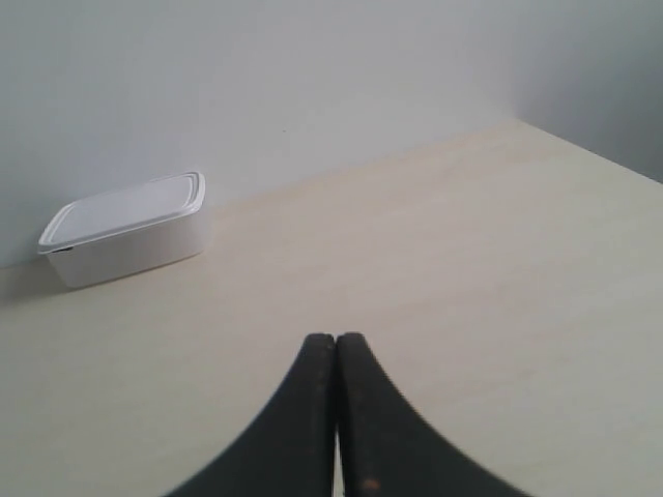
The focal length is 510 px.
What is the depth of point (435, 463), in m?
0.07
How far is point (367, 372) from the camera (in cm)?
9.6
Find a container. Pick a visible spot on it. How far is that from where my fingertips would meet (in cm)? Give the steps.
Where the fingertips would meet: pixel (336, 373), depth ≈ 12.0 cm
Container: pixel (111, 235), depth ≈ 56.2 cm
Ahead = object depth - fingertip depth = 56.2 - 12.0 = 44.2 cm
Right of the fingertips ≈ -24.1 cm
Down from the fingertips ≈ -2.7 cm
Distance = √(ahead² + right² + down²) = √(44.2² + (-24.1)² + (-2.7)²) = 50.4 cm
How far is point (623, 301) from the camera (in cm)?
38.8
